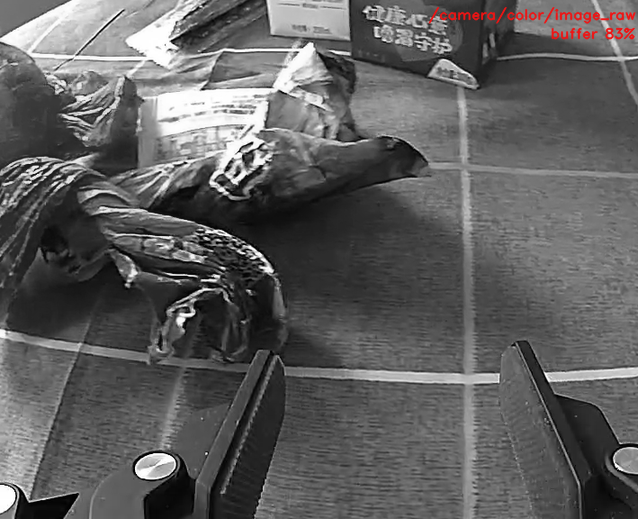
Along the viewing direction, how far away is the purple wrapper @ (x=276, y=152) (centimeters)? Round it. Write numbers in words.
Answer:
Seventeen centimetres.
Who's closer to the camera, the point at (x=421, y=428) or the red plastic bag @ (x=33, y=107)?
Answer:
The point at (x=421, y=428).
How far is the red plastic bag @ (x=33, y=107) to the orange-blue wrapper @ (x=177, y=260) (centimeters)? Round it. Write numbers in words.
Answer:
Ten centimetres.
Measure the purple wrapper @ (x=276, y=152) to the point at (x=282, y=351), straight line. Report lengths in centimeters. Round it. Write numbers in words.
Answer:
Six centimetres.
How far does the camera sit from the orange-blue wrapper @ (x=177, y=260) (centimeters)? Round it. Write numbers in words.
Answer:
Sixteen centimetres.
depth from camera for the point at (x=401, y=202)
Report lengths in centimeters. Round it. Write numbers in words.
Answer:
Twenty-one centimetres.
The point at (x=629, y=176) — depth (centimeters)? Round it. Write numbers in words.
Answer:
Twenty centimetres.
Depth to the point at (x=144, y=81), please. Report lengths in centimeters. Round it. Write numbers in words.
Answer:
Twenty-eight centimetres.
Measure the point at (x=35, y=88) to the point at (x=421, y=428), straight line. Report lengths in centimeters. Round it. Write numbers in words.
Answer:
Nineteen centimetres.
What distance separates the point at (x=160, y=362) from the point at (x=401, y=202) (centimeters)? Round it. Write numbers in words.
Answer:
Eleven centimetres.
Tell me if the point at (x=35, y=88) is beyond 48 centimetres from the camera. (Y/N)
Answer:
N.
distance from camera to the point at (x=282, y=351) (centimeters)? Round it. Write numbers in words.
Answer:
Seventeen centimetres.
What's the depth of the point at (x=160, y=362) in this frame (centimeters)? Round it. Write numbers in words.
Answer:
Eighteen centimetres.
